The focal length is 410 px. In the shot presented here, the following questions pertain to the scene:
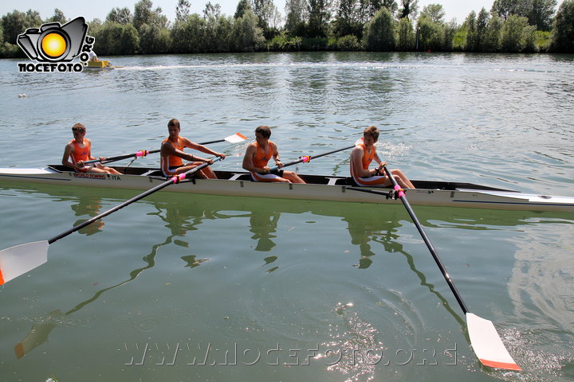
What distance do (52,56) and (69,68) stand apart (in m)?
18.4

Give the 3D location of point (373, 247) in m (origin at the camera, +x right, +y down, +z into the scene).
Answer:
(1.53, 1.01, 7.20)

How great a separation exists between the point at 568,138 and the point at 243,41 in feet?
232

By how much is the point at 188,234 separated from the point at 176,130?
8.33ft

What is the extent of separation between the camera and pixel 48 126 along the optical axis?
693 inches

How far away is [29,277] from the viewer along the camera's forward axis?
6.33 metres

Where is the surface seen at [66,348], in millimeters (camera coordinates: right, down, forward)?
(-2671, 1908, 4918)

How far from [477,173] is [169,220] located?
8.12 metres

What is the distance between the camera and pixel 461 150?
13148 millimetres

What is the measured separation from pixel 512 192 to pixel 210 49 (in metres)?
78.4

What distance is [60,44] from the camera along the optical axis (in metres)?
23.8

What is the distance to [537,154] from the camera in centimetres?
1241

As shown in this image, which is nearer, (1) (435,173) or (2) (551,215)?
(2) (551,215)

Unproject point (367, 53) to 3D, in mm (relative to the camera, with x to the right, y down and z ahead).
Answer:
(12874, -21879, 64562)

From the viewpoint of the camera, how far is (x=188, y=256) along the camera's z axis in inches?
272

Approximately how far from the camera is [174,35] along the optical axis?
3137 inches

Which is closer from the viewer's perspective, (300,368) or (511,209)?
(300,368)

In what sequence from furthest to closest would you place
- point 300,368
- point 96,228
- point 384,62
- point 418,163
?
point 384,62, point 418,163, point 96,228, point 300,368

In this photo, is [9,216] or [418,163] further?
[418,163]

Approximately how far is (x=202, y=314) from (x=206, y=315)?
0.06 metres

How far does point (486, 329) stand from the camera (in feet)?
15.4

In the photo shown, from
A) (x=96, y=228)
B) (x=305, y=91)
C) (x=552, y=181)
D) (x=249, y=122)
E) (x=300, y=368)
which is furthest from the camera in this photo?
(x=305, y=91)

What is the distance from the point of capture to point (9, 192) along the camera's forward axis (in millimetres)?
10070
